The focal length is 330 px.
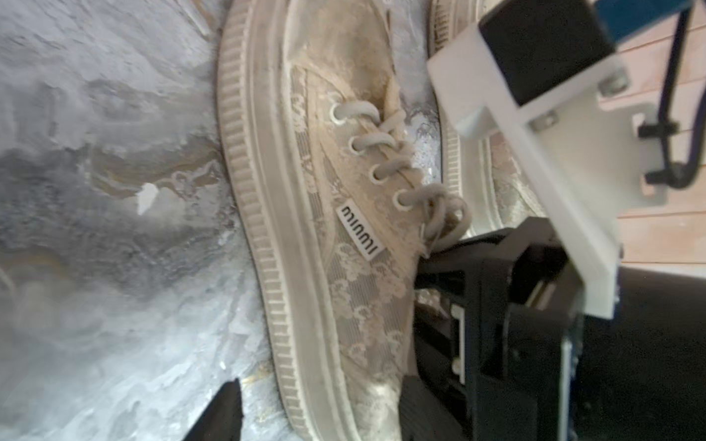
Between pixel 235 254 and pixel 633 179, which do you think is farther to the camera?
pixel 235 254

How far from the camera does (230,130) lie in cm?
14.7

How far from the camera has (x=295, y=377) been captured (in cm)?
15.8

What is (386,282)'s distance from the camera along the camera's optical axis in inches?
5.57

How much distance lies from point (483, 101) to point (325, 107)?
0.07 m

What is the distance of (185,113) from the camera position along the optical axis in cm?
14.1

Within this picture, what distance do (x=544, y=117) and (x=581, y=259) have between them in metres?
0.04

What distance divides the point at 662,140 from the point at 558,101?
0.04 metres

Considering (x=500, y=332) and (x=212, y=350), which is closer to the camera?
(x=500, y=332)

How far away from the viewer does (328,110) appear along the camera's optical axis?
0.479ft

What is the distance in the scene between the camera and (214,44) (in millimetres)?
152

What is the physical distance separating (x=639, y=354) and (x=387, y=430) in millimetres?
94

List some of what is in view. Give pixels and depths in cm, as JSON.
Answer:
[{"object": "shoe", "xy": [318, 187], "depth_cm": 13.8}]

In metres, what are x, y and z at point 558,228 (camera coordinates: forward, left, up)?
(0.096, -0.055, -0.002)

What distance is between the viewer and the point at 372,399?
0.14 m

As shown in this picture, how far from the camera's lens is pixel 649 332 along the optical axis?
103 millimetres

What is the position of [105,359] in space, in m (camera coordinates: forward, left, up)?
(0.117, 0.091, -0.048)

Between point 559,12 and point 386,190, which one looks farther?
point 386,190
